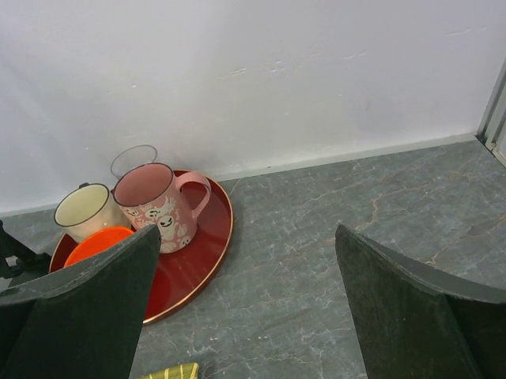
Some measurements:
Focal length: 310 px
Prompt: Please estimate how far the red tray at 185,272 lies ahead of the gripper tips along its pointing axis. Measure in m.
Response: About 0.121 m

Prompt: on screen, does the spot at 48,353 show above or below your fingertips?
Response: Below

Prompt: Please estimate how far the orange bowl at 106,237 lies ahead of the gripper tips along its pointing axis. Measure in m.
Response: About 0.166 m

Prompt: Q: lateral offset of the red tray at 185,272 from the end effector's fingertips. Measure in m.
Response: Left 0.094 m

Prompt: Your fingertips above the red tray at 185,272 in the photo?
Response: Yes

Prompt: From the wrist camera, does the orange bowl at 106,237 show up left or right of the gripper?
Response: Left

